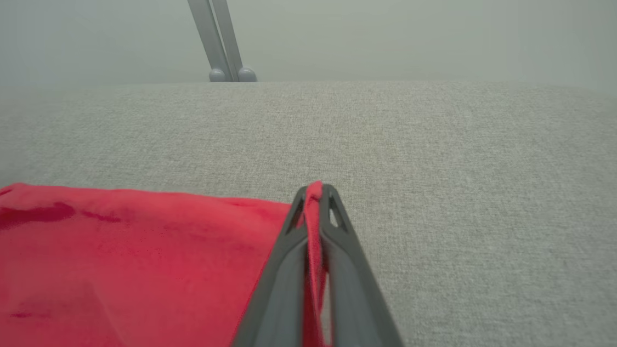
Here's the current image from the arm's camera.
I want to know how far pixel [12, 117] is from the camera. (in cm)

27.6 cm

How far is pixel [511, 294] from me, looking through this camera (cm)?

13.3 cm

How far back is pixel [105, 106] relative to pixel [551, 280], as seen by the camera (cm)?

14.5 cm

